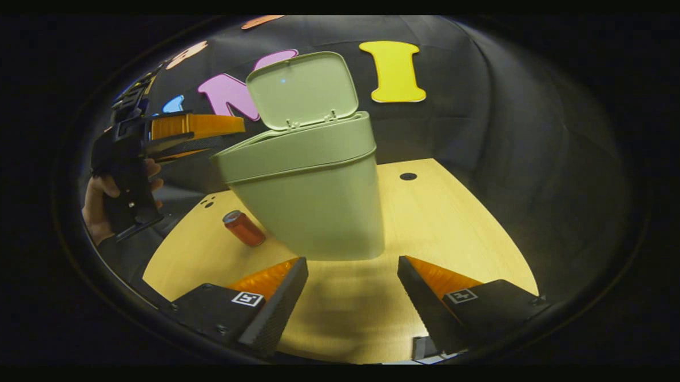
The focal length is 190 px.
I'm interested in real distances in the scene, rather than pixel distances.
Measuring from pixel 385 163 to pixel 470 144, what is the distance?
0.398 metres

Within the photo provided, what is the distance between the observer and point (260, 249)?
430 mm

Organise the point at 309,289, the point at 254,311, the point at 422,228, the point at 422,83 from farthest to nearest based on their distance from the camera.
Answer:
1. the point at 422,83
2. the point at 422,228
3. the point at 309,289
4. the point at 254,311

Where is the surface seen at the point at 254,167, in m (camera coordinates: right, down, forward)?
(-0.097, -0.031, 0.188)

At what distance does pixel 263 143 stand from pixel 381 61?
1.499ft

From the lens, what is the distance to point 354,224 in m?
0.253

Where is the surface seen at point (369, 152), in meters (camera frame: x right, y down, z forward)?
(0.031, -0.048, 0.190)

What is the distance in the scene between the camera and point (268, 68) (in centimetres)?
25.2

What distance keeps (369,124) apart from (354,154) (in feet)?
0.144

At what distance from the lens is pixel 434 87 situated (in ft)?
1.394

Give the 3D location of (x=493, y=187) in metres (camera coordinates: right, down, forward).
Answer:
(0.675, -0.026, 0.581)

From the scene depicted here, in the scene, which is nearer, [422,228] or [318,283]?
[318,283]

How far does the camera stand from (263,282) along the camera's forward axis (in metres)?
0.098

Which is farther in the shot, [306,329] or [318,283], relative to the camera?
[318,283]

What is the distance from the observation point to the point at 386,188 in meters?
0.548

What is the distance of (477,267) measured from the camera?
0.795 feet

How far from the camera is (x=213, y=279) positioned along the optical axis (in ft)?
1.157

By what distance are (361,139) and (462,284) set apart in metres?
0.168

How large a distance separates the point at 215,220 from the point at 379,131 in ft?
2.492

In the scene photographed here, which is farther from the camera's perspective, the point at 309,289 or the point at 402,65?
the point at 402,65

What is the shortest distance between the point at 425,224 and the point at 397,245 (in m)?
0.097

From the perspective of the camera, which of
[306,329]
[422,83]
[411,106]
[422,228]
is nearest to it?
[306,329]

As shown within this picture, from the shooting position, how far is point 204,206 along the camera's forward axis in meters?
0.742
